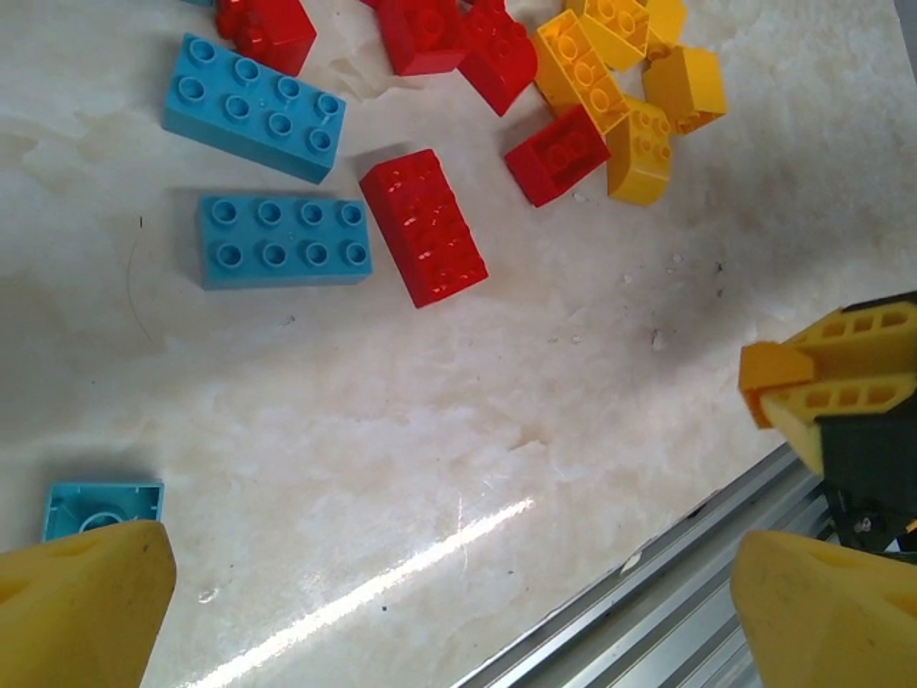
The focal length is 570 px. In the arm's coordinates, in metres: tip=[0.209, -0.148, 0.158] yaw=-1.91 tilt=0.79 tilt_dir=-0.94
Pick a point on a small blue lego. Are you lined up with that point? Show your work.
Small blue lego: pixel (101, 506)
Going straight down, the gripper lands at: (265, 490)
Offset right in the picture ≈ -0.055 m
Offset up in the picture ≈ -0.003 m
Picture right, in the arm's axes = (cos(yaw), sin(yaw)) = (cos(-1.91), sin(-1.91)) = (-0.333, -0.943)
Picture up, in the arm's axes = (-sin(yaw), cos(yaw)) = (0.943, -0.333)
Move = offset right · picture right + offset up · picture up = -0.055 · (-0.333, -0.943) + (-0.003) · (0.943, -0.333) = (0.015, 0.053) m
Goal = tip + move = (0.209, -0.148) + (0.015, 0.053) = (0.224, -0.095) m
Length of the move = √(0.015² + 0.053²) = 0.055 m
Lined up (within 0.02 m)? 0.055 ≥ 0.02, so no
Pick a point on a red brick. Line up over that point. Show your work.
Red brick: pixel (423, 227)
Going straight down, the gripper lands at: (265, 490)
Offset right in the picture ≈ 0.055 m
Offset up in the picture ≈ 0.112 m
Picture right, in the arm's axes = (cos(yaw), sin(yaw)) = (cos(-1.91), sin(-1.91)) = (-0.333, -0.943)
Picture up, in the arm's axes = (-sin(yaw), cos(yaw)) = (0.943, -0.333)
Move = offset right · picture right + offset up · picture up = 0.055 · (-0.333, -0.943) + 0.112 · (0.943, -0.333) = (0.087, -0.089) m
Goal = tip + move = (0.209, -0.148) + (0.087, -0.089) = (0.296, -0.237) m
Length of the move = √(0.087² + (-0.089)²) = 0.124 m
Lined up before moving (within 0.02 m)? 0.124 ≥ 0.02, so no
